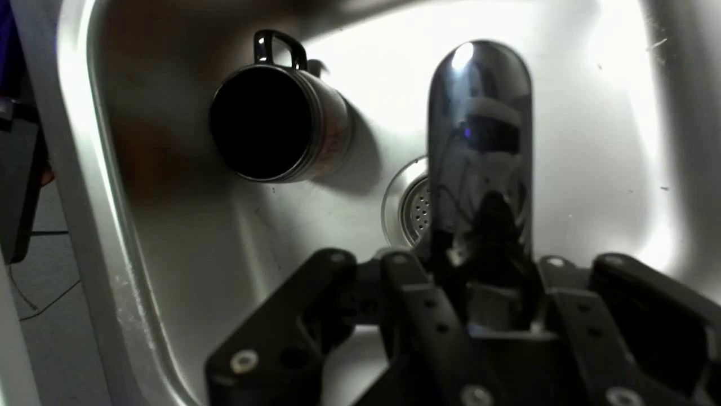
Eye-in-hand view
### i need the depth for the dark mug seen at [265, 121]
(1) 9cm
(2) 31cm
(3) 17cm
2

### Let me know the depth of the point at [185, 368].
(1) 31cm
(2) 22cm
1

### So which is further, the drain seen at [414, 205] or the point at [252, 382]?
(1) the point at [252, 382]
(2) the drain seen at [414, 205]
2

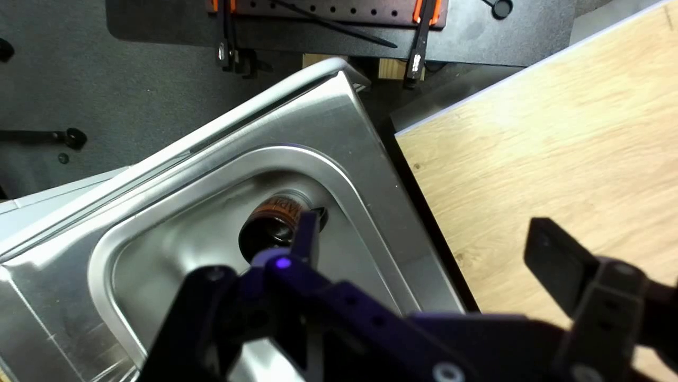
### i need the depth for the dark mug seen at [273, 223]
(1) 53cm
(2) 79cm
1

### Let me know the depth of the point at [119, 218].
(1) 211cm
(2) 27cm
(3) 53cm
(4) 106cm
3

### So which is further, the point at [152, 117] or the point at [145, 206]?
(1) the point at [152, 117]
(2) the point at [145, 206]
1

